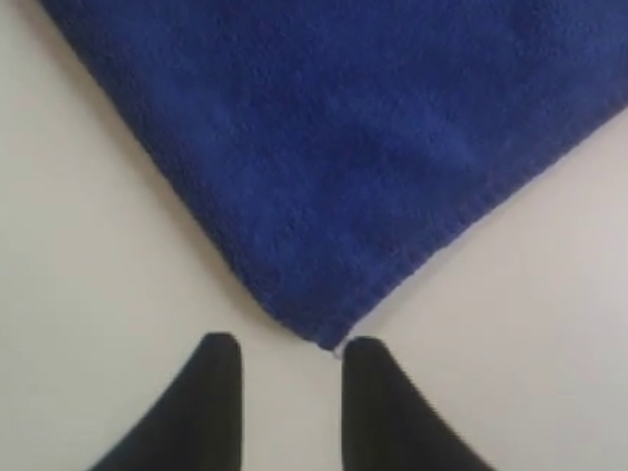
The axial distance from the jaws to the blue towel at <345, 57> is 104 millimeters.
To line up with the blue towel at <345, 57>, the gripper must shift right.
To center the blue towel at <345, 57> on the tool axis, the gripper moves 16 millimeters to the right and 37 millimeters up.
